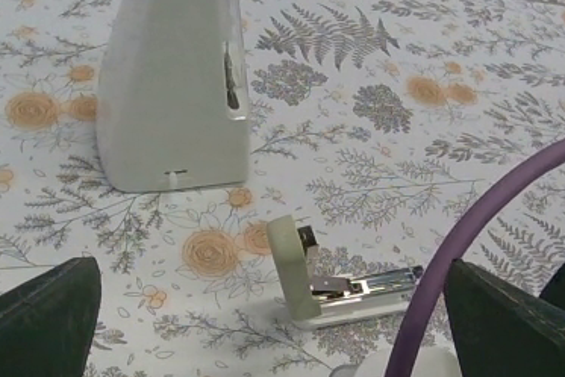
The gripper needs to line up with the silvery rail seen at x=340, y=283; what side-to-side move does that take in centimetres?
4.0 cm to the right
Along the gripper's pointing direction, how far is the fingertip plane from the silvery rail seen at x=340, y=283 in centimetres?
12.6 cm
